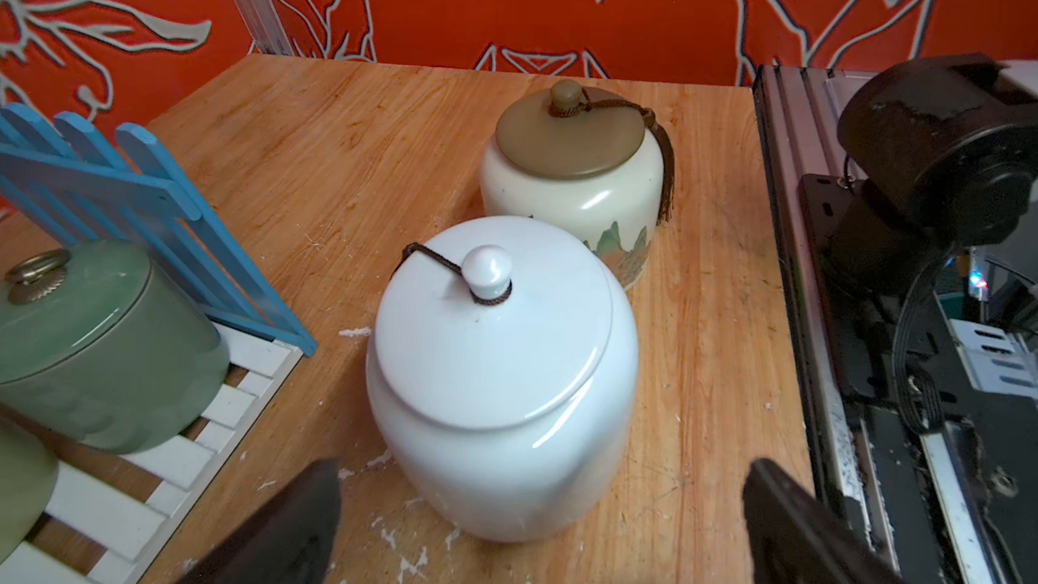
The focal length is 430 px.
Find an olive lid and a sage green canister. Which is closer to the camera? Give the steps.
Olive lid: pixel (581, 144), depth ≈ 26.5 cm
Sage green canister: pixel (87, 343), depth ≈ 19.9 cm
Depths: 19.9 < 26.5
Closer to the camera: sage green canister
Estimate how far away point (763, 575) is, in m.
0.08
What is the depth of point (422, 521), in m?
0.23
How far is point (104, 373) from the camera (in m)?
0.21
